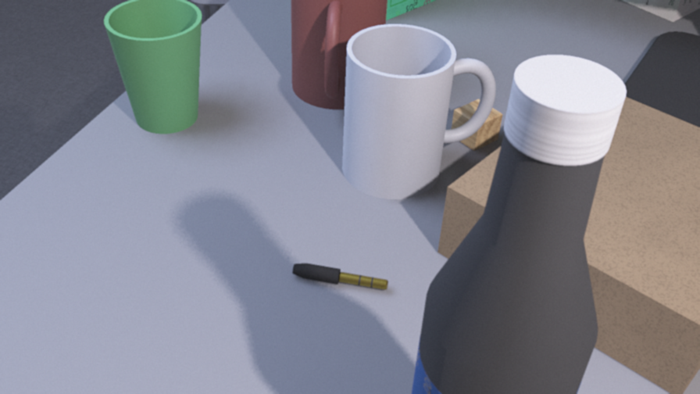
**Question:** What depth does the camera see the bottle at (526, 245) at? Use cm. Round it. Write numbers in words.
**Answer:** twenty-three centimetres

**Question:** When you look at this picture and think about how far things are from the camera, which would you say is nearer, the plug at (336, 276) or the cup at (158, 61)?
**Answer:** the plug

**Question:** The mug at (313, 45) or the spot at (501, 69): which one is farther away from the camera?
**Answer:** the spot at (501, 69)

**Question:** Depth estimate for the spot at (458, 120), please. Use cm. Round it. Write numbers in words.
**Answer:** fifty-seven centimetres

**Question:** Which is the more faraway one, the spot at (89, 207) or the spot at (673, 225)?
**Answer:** the spot at (89, 207)

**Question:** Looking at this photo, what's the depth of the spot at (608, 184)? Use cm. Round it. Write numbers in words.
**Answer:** forty-six centimetres

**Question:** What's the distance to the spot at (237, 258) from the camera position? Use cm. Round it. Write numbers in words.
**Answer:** forty-eight centimetres

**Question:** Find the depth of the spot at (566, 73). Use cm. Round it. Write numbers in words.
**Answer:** twenty-one centimetres

